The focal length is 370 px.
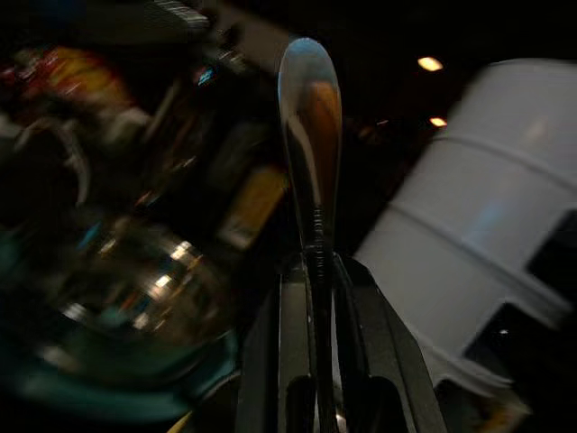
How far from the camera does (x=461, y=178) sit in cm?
40.2

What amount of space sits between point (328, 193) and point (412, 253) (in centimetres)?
33.3

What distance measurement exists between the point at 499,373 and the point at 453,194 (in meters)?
0.191

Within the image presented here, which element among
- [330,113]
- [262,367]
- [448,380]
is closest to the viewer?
[262,367]

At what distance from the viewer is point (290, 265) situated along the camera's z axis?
94 mm

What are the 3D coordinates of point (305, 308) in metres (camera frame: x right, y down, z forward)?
(0.004, 0.021, 0.079)

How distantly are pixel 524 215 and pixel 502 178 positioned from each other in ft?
0.141

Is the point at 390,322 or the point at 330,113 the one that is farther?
the point at 330,113

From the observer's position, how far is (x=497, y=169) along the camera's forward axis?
0.377 m

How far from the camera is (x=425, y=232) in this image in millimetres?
407

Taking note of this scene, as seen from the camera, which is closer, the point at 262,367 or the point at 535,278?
the point at 262,367

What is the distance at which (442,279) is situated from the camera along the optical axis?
1.236 feet

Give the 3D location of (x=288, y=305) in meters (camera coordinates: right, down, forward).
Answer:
(0.000, 0.021, 0.080)

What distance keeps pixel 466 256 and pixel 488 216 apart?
0.047 meters

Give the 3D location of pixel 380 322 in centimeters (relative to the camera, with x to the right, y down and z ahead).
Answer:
(1.9, 2.3, 7.6)

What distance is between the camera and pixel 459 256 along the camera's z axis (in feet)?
1.225

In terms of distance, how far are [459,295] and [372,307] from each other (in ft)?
1.088

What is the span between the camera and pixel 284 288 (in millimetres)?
85

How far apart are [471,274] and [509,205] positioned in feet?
0.258

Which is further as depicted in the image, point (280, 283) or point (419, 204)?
point (419, 204)

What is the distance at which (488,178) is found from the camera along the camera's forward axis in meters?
0.380

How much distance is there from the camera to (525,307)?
353mm

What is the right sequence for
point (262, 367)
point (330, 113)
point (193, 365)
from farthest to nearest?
1. point (193, 365)
2. point (330, 113)
3. point (262, 367)
